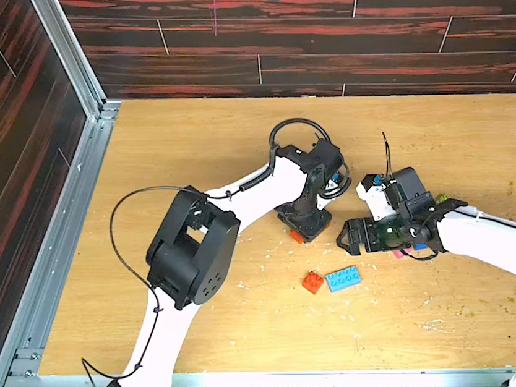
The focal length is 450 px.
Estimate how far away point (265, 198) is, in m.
0.639
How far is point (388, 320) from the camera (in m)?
0.873
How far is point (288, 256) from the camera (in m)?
0.949
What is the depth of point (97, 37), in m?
1.087
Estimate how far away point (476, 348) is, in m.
0.838
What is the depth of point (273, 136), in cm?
85.8
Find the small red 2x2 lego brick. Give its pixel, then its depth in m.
(312, 281), 0.901 m
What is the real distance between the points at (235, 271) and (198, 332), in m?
0.136
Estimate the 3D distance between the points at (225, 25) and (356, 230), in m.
0.561
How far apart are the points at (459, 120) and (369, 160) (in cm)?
28.8
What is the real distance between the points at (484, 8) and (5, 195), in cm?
108.7
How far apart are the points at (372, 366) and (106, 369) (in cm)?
45.0
